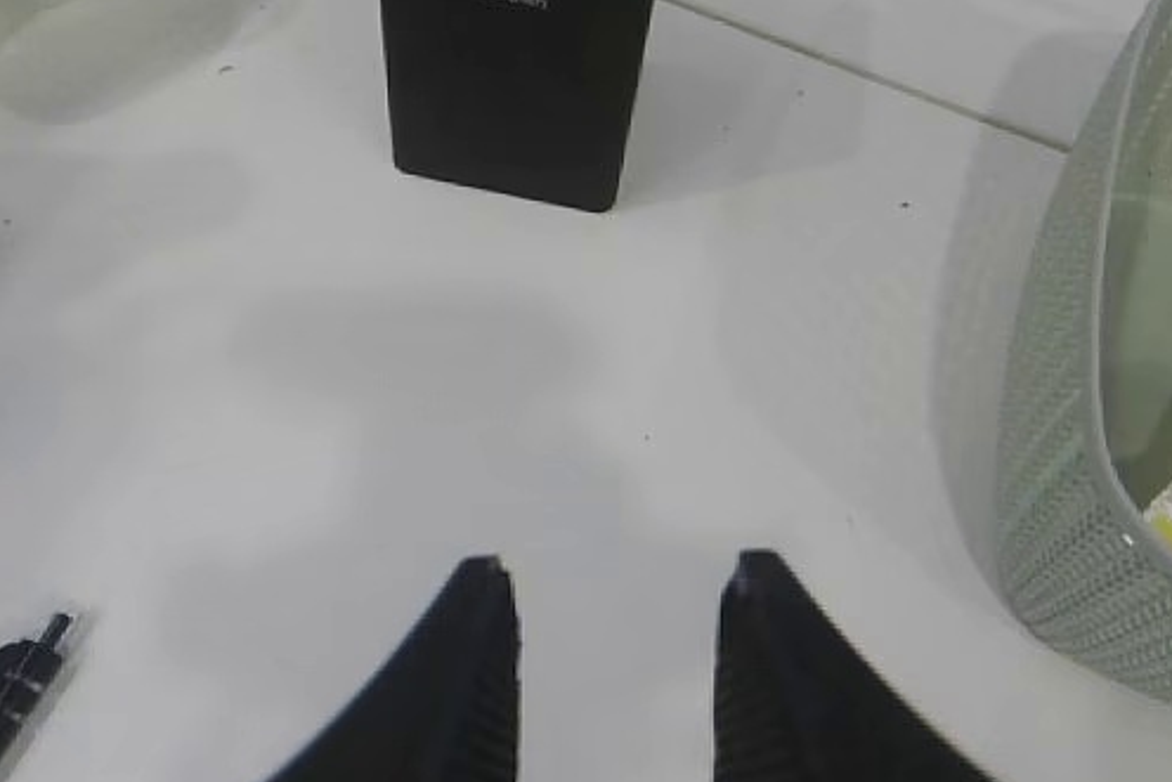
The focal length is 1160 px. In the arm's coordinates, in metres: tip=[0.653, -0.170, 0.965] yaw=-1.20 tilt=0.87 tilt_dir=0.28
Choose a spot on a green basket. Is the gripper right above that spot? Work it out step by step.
Green basket: pixel (1090, 438)
Going straight down, the gripper lands at: (520, 767)
Error right in the picture ≈ 0.117 m
Error up in the picture ≈ 0.058 m
Picture right, in the arm's axes = (cos(yaw), sin(yaw)) = (cos(-1.20), sin(-1.20)) = (0.362, -0.932)
Picture up, in the arm's axes = (-sin(yaw), cos(yaw)) = (0.932, 0.362)
Move = error right · picture right + error up · picture up = 0.117 · (0.362, -0.932) + 0.058 · (0.932, 0.362) = (0.096, -0.088) m
New position = tip + move = (0.653, -0.170) + (0.096, -0.088) = (0.749, -0.258) m
Length of the move = √(0.096² + (-0.088)²) = 0.130 m
Lined up (within 0.02 m)? 0.130 ≥ 0.02, so no
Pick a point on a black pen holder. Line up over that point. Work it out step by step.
Black pen holder: pixel (530, 24)
Going straight down, the gripper lands at: (520, 767)
Error right in the picture ≈ -0.004 m
Error up in the picture ≈ 0.184 m
Picture right, in the arm's axes = (cos(yaw), sin(yaw)) = (cos(-1.20), sin(-1.20)) = (0.362, -0.932)
Picture up, in the arm's axes = (-sin(yaw), cos(yaw)) = (0.932, 0.362)
Move = error right · picture right + error up · picture up = -0.004 · (0.362, -0.932) + 0.184 · (0.932, 0.362) = (0.170, 0.070) m
New position = tip + move = (0.653, -0.170) + (0.170, 0.070) = (0.823, -0.100) m
Length of the move = √(0.170² + 0.070²) = 0.184 m
Lined up before moving (within 0.02 m)? 0.184 ≥ 0.02, so no
